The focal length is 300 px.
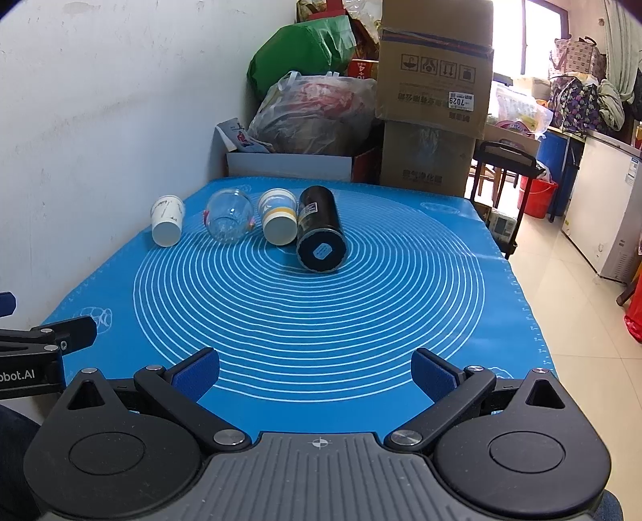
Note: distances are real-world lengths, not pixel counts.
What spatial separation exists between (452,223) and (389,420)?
45.5 cm

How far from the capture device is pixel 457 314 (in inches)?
13.35

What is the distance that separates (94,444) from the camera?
4.4 cm

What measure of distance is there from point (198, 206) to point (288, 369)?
1.558 feet

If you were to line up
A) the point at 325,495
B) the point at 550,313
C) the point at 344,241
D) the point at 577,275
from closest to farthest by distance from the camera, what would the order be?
1. the point at 325,495
2. the point at 344,241
3. the point at 550,313
4. the point at 577,275

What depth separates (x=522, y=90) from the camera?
1.867 meters

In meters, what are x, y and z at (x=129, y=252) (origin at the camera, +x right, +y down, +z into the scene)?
(-0.338, -0.052, 0.447)

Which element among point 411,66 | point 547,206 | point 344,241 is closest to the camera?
point 344,241

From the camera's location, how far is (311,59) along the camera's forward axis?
69.1 cm

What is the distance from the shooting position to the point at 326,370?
27.5 cm

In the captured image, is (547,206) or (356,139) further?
(547,206)

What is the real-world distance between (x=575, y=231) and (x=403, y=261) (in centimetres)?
200.7

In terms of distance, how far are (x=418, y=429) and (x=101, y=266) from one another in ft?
1.759

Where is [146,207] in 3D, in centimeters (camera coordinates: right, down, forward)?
(-36.5, -15.4, 53.1)

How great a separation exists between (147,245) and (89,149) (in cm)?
21.0

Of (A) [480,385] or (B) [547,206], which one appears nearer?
(A) [480,385]

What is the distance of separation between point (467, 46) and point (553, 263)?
143.0 centimetres

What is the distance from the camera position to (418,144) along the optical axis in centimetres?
68.6

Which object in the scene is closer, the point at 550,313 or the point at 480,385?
the point at 480,385

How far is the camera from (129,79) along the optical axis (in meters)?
0.376

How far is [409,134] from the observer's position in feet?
2.222

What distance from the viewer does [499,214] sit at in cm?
75.7

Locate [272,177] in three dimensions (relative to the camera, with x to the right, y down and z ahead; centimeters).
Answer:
(-13.4, -28.1, 76.5)
